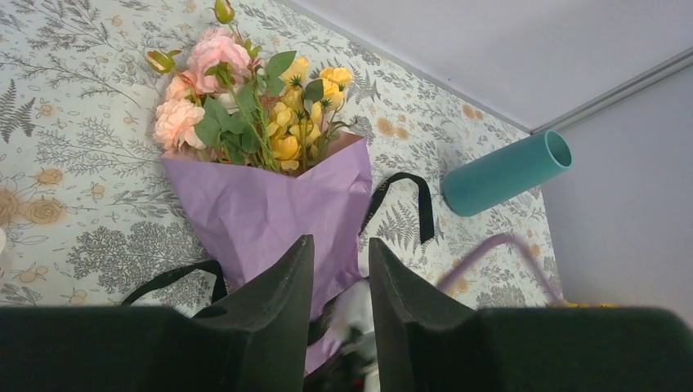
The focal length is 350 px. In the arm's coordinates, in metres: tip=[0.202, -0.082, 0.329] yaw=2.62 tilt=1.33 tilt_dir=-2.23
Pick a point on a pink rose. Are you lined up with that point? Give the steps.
Pink rose: at (179, 114)
Spot straight below the gripper: (206, 313)
Error right in the picture ~ -0.075 m
Error up in the picture ~ 0.212 m
Picture right, in the arm's axes = (cos(yaw), sin(yaw)) = (cos(2.62), sin(2.62)) = (-0.867, 0.498)
Picture up, in the arm's axes = (-sin(yaw), cos(yaw)) = (-0.498, -0.867)
Move = error right * picture right + error up * picture up = -0.075 * (-0.867, 0.498) + 0.212 * (-0.498, -0.867) = (-0.041, -0.221) m
Target = tip + move = (0.202, -0.082) + (-0.041, -0.221) = (0.161, -0.303) m
Length of the move = sqrt((-0.041)**2 + (-0.221)**2) = 0.225 m
Lined up (within 0.02 m)? 0.225 >= 0.02, so no
